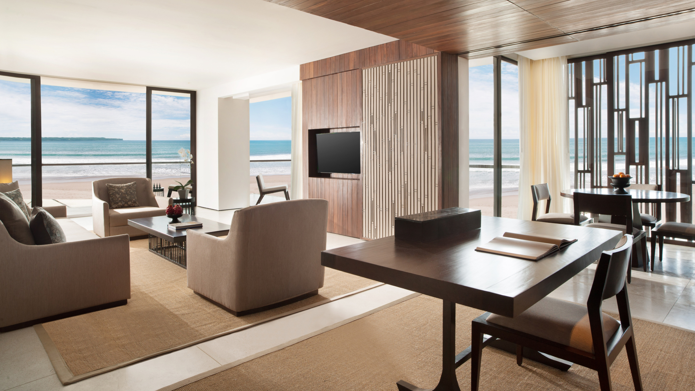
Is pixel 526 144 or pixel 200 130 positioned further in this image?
pixel 200 130

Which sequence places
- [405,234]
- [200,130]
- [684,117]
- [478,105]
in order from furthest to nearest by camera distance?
1. [478,105]
2. [200,130]
3. [684,117]
4. [405,234]

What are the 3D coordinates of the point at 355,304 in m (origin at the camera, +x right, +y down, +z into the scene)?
(0.06, 0.80, 2.97)

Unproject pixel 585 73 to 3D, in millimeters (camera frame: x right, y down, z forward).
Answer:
(3130, -1607, 5340)

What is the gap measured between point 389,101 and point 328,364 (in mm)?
3493

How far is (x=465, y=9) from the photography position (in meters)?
2.88

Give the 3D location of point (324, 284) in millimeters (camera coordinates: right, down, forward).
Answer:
(-198, 752, 3424)

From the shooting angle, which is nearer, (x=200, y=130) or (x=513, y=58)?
(x=513, y=58)

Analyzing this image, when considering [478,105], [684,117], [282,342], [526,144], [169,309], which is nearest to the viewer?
[282,342]

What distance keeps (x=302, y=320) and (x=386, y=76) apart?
326 cm

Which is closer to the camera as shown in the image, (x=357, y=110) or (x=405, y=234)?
(x=405, y=234)

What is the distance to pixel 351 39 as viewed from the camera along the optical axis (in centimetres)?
473

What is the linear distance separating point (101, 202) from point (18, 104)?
11910 millimetres

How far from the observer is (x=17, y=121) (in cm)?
1487

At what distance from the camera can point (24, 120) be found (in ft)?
50.0

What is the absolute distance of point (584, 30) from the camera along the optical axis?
3389mm

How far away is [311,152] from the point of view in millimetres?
6039

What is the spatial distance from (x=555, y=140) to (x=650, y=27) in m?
2.34

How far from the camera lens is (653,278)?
3.51 meters

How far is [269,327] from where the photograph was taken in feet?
8.39

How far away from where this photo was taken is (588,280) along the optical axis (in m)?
3.47

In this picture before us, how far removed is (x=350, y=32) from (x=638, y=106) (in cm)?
364

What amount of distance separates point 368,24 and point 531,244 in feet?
7.79
